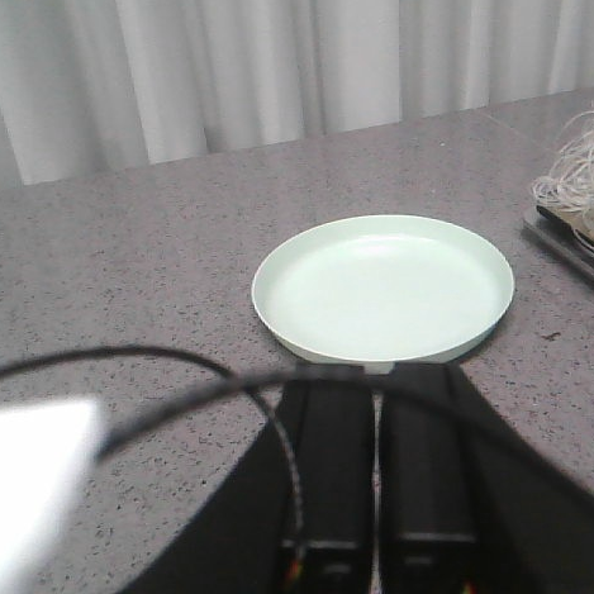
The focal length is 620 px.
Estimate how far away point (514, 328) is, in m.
0.41
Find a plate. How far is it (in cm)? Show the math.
Location: (366, 290)
Edge pixels: (252, 290), (513, 290)
Apparent size = 513 - 252 = 261 px
Actual size: about 18.0 cm
Distance = focal length * actual size / apparent size = 620 * 18.0 / 261 = 42.8 cm
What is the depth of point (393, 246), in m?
0.51
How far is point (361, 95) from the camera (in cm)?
75.8
